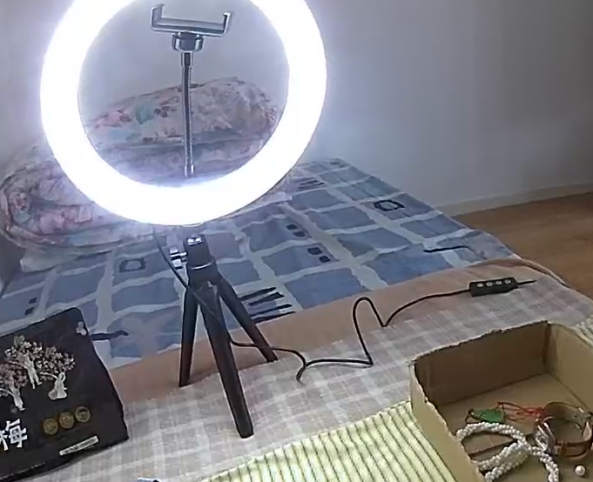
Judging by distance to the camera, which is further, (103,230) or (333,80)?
(333,80)

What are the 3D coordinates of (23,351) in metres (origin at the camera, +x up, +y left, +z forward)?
(-0.099, 0.284, 0.492)

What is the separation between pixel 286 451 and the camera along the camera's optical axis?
466mm

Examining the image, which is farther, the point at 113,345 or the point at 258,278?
the point at 258,278

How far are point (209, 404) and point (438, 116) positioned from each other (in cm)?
156.6

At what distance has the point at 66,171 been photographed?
0.454 metres

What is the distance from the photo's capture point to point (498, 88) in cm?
188.8

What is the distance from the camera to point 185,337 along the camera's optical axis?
1.949 ft

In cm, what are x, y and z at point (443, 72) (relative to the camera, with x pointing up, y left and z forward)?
(62.0, -50.1, 182.2)

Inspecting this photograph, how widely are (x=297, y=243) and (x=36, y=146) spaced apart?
0.652 metres

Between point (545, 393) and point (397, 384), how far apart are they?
15.7 centimetres

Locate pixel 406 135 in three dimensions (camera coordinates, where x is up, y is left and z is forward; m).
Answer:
(0.384, -0.378, 1.869)

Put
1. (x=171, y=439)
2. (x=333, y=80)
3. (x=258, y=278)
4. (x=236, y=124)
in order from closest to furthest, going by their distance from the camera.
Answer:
(x=171, y=439) < (x=258, y=278) < (x=236, y=124) < (x=333, y=80)

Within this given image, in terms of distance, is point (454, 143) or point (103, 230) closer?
point (103, 230)

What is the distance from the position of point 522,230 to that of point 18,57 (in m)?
1.783

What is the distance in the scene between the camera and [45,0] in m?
1.407

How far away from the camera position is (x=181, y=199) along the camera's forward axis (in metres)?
0.497

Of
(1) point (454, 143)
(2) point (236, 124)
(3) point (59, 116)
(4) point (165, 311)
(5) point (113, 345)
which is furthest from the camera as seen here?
(1) point (454, 143)

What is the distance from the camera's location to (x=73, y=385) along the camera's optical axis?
1.673 feet

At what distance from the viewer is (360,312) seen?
712 mm

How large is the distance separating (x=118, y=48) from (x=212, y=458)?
1.347 m

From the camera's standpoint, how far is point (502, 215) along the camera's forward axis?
1.963m

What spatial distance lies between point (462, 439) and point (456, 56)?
1670mm
